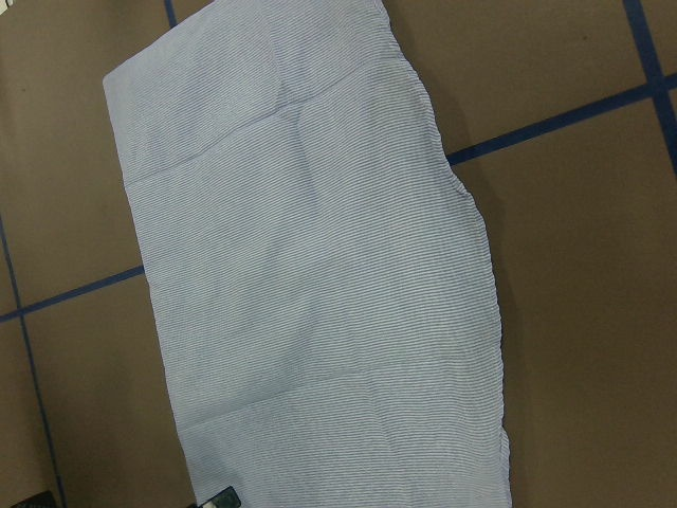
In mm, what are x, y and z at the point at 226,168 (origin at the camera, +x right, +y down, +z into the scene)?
(-116, -86, 504)

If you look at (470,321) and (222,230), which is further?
(222,230)

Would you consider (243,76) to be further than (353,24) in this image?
Yes

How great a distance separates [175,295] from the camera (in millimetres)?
551

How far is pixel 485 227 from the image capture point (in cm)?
39.4

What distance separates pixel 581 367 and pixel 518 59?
24.0 cm

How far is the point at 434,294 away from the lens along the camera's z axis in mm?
411

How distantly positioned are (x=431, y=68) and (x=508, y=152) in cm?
9.7

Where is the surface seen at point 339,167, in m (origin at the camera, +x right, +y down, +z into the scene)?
(-0.001, -0.078, 0.448)

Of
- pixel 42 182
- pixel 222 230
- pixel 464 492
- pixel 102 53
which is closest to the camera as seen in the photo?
pixel 464 492

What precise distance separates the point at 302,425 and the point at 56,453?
1.366 ft

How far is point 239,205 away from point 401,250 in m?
0.180

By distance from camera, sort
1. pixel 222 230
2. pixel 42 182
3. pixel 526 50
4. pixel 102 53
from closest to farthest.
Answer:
1. pixel 526 50
2. pixel 222 230
3. pixel 102 53
4. pixel 42 182

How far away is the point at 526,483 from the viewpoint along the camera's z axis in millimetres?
394

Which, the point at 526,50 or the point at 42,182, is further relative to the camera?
the point at 42,182

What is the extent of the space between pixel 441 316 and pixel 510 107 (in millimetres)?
176

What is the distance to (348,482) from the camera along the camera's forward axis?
45.6cm

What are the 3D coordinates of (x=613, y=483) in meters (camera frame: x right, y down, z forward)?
(0.204, 0.172, 0.364)

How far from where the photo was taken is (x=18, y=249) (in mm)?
682

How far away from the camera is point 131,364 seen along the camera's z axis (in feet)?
1.943

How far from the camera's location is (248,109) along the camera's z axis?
0.488 m

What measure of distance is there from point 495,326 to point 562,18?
0.781 feet

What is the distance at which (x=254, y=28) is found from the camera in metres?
0.477
